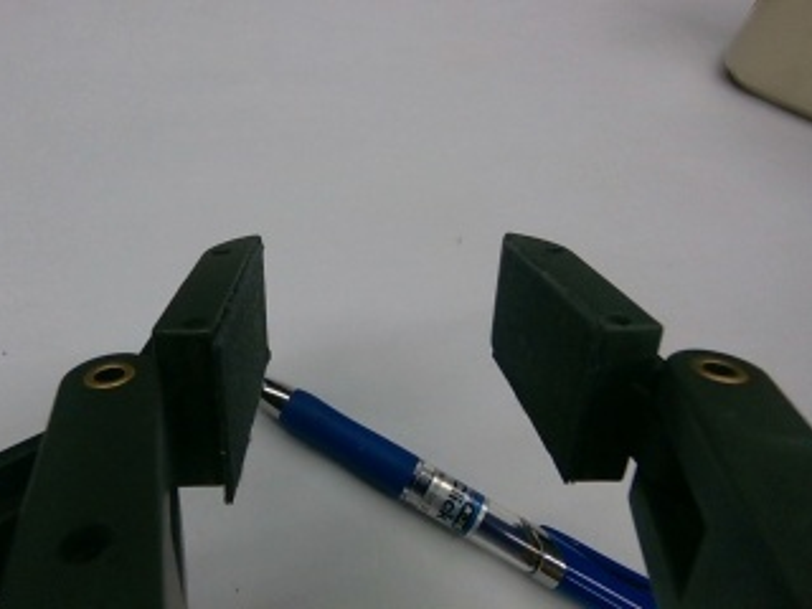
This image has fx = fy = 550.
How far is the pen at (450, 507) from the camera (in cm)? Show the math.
Physical size ≈ 1.1 cm
Opposite edges: (442, 523), (463, 485)
Size in the image = √((463 − 442)² + (523 − 485)²) = 43 px
Distance from the camera = focal length × physical size ÷ size in the image = 550 × 1.1 ÷ 43 = 14.1 cm
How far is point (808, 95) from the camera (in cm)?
28.4
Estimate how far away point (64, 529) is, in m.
0.050
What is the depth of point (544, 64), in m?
0.298
